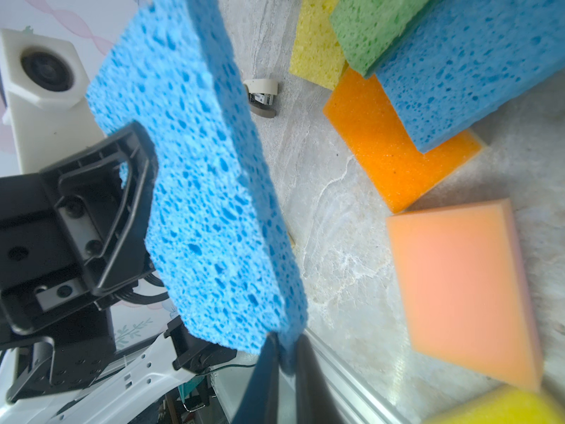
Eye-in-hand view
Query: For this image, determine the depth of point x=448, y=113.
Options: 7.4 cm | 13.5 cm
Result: 13.5 cm
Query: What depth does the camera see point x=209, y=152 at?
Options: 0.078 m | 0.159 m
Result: 0.078 m
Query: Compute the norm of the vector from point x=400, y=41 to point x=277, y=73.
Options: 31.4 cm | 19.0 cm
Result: 19.0 cm
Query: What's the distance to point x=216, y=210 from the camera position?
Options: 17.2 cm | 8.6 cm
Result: 8.6 cm
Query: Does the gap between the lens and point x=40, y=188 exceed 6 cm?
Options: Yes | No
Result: Yes
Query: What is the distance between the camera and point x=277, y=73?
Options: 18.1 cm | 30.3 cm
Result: 30.3 cm
